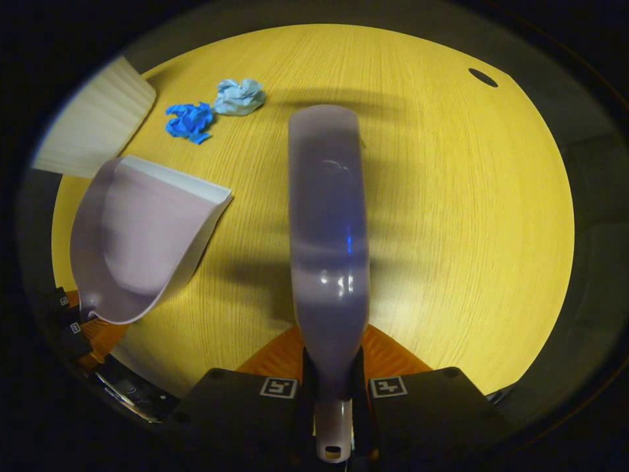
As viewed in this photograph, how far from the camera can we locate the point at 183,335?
13.5 cm

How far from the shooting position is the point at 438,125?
0.398 feet

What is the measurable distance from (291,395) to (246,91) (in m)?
0.189

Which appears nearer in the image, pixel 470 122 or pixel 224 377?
pixel 224 377

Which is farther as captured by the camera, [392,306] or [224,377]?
[392,306]

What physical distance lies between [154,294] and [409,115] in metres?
0.262

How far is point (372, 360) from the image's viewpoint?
88 mm

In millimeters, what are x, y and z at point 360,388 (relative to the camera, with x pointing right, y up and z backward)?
(18, -74, -65)

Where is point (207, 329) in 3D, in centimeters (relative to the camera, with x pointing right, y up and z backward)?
(-8.5, -8.1, -13.2)

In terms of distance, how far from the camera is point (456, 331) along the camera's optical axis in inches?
4.49

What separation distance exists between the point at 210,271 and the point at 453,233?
170 millimetres

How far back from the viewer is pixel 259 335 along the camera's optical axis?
129 mm

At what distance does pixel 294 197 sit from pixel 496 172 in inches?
6.42

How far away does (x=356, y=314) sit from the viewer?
0.099 m

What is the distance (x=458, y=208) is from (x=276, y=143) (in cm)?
13.7

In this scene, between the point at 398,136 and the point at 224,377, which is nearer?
the point at 224,377

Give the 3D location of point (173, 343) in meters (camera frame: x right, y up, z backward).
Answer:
(-0.133, -0.110, -0.136)

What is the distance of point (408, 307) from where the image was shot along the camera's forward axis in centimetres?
11.9

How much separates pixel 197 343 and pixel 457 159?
265 mm

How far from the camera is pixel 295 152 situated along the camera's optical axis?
0.104m

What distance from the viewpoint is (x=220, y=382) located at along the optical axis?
0.193 ft
